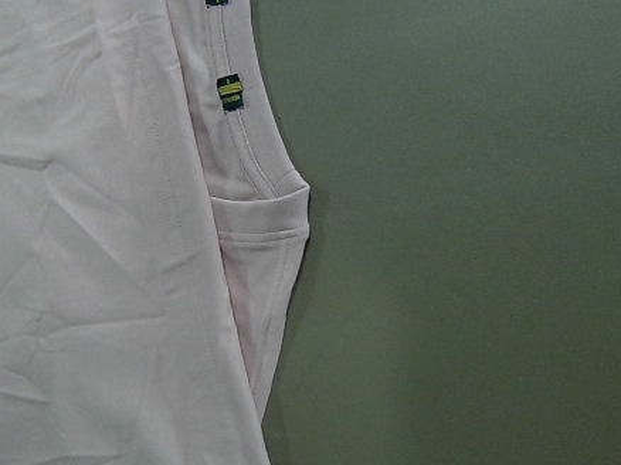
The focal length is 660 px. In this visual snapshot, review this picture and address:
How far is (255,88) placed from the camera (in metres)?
0.328

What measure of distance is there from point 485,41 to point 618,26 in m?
0.057

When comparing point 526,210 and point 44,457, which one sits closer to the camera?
point 526,210

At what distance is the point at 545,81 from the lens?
0.947 ft

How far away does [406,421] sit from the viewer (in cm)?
30.6

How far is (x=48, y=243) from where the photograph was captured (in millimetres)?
358

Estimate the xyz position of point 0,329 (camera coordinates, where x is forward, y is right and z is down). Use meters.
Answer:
(0.365, -0.168, 0.052)

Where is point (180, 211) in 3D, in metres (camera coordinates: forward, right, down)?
(0.335, -0.066, -0.011)

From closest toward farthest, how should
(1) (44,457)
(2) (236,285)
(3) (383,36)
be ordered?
(3) (383,36)
(2) (236,285)
(1) (44,457)

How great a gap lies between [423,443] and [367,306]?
0.066 meters

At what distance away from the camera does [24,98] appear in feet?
1.192

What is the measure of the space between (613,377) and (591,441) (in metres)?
0.029

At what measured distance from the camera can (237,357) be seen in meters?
0.328

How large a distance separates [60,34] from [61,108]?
0.041 metres

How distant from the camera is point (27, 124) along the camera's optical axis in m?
0.362

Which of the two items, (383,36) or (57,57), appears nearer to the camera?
(383,36)

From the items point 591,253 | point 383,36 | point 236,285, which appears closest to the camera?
point 591,253

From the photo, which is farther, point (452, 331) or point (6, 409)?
point (6, 409)

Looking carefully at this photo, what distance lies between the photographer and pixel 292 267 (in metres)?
0.320

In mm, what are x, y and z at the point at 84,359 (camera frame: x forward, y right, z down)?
(352, -118, 66)

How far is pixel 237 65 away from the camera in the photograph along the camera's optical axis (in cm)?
33.0

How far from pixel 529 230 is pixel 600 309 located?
0.045m

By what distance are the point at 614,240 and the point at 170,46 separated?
0.768 ft
